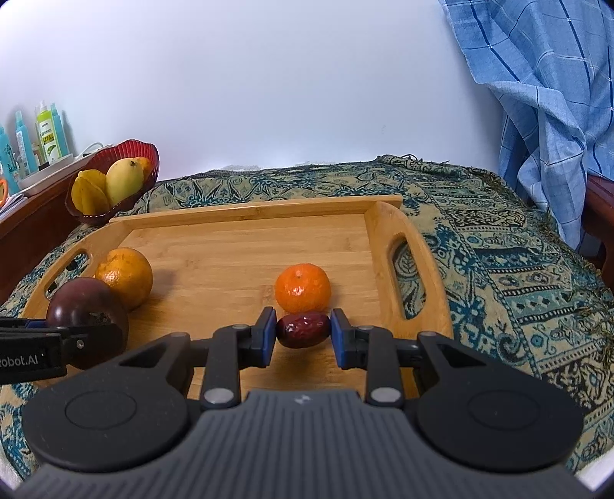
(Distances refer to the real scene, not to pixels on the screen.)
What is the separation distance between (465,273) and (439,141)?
47.0 cm

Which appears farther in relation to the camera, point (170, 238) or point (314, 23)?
point (314, 23)

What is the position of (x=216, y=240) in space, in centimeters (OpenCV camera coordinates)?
(-9.1, -0.5, 28.5)

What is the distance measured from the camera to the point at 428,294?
0.157 meters

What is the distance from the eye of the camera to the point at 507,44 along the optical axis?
0.366 m

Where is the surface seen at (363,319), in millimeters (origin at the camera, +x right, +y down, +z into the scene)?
(39, 49, 184)

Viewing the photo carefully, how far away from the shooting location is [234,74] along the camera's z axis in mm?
531

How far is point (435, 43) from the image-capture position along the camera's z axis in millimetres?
449

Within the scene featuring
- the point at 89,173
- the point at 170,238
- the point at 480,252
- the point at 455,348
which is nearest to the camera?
the point at 455,348

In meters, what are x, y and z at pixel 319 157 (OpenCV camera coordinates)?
(0.033, -0.195, 0.618)

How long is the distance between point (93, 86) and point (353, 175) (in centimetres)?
74.1

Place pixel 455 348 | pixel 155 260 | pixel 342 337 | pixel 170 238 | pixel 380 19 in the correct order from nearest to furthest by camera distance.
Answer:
pixel 455 348 → pixel 342 337 → pixel 155 260 → pixel 170 238 → pixel 380 19

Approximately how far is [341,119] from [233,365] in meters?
0.591

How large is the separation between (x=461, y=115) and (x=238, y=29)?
0.528m

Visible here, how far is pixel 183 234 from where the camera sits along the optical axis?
305 millimetres

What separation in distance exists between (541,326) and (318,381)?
176 millimetres

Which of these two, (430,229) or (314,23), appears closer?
(430,229)

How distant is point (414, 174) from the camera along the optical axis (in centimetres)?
45.2

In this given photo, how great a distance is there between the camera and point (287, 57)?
505mm

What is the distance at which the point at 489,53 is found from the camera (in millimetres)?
395

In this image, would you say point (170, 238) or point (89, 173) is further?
point (89, 173)

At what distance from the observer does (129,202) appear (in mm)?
423

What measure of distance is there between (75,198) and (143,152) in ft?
0.589
